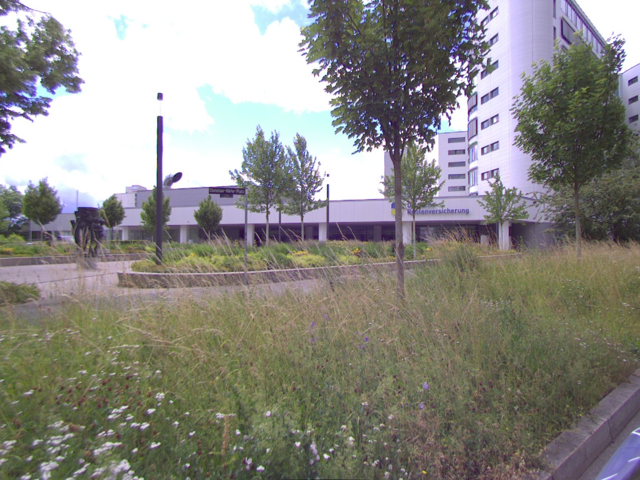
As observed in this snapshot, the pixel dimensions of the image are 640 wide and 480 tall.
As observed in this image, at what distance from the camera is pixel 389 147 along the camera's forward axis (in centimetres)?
593

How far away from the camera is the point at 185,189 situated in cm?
6281

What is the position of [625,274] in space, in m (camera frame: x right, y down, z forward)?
(5.82, 0.62, 7.48)

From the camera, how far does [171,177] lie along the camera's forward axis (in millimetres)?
65593

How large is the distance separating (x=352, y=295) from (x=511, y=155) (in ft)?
153

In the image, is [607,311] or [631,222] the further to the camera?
[631,222]

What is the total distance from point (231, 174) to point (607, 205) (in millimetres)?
17578

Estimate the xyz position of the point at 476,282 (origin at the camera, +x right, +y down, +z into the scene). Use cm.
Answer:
(290, 76, 735)

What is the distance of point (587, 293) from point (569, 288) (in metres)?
0.32

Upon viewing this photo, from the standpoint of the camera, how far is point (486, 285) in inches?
286

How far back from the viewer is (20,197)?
30501 millimetres

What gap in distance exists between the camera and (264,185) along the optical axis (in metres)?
20.5

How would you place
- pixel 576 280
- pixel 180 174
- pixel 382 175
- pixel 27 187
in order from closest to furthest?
pixel 576 280 < pixel 382 175 < pixel 27 187 < pixel 180 174

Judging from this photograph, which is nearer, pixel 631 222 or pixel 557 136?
pixel 557 136

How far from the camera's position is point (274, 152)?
2061cm

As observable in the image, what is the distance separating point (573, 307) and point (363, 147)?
4040 mm

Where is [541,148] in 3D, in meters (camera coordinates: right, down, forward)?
(6.75, -2.70, 11.97)

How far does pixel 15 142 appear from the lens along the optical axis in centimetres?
1167

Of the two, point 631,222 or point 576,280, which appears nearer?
point 576,280

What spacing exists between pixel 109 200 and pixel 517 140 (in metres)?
35.9

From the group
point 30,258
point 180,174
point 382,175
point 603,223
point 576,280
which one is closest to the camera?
point 576,280

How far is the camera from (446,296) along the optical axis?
21.3 ft

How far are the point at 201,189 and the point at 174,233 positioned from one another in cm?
820
